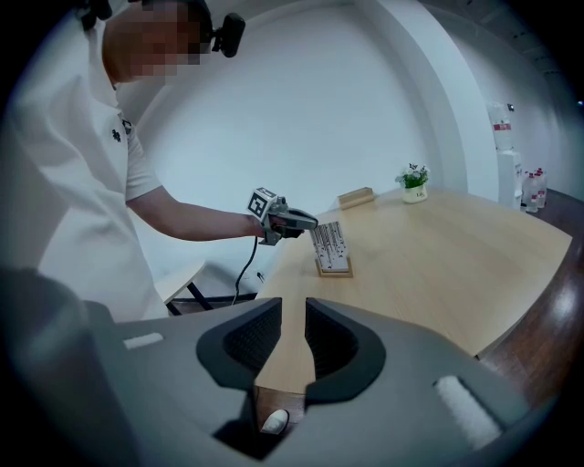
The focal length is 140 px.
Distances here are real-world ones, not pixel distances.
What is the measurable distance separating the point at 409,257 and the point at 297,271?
32.7cm

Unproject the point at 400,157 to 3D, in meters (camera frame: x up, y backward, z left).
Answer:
(0.513, -0.728, -0.734)

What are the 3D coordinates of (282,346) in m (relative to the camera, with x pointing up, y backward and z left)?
(-0.217, -0.219, 0.019)

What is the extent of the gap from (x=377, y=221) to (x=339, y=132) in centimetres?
64.3

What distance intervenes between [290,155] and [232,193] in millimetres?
539

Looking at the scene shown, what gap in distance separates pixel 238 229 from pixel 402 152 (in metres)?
1.102

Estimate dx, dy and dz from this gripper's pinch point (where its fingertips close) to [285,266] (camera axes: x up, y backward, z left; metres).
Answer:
(-0.074, -0.394, 0.019)

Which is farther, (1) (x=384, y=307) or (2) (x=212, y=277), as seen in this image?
(2) (x=212, y=277)

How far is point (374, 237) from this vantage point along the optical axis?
0.438 meters

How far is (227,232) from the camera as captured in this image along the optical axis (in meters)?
0.372

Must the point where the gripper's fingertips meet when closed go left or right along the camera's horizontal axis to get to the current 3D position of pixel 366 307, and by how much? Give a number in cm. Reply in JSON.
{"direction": "right", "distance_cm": 15.1}

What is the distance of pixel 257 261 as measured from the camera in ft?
4.095

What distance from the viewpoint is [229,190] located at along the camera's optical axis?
1.016 meters

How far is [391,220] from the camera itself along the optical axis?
490mm

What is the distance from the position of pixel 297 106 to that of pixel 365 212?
2.670 ft

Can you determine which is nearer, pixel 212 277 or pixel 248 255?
pixel 248 255

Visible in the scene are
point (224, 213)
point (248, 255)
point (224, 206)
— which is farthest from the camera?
point (248, 255)

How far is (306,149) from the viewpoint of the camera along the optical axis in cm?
83.4

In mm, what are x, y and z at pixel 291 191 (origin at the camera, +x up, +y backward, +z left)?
(290, -961, 5)

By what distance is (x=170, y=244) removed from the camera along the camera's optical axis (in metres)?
1.342

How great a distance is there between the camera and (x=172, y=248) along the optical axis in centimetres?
135.4

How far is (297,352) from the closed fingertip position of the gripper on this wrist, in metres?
0.185

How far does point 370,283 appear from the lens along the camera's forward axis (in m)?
0.279

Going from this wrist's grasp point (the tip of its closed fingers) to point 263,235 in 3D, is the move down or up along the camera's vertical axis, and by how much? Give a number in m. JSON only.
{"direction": "up", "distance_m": 0.043}

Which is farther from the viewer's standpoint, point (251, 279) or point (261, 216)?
point (251, 279)

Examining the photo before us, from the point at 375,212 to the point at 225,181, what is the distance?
3.463ft

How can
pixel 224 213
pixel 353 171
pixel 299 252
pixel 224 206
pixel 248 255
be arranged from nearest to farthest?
pixel 224 213, pixel 299 252, pixel 353 171, pixel 224 206, pixel 248 255
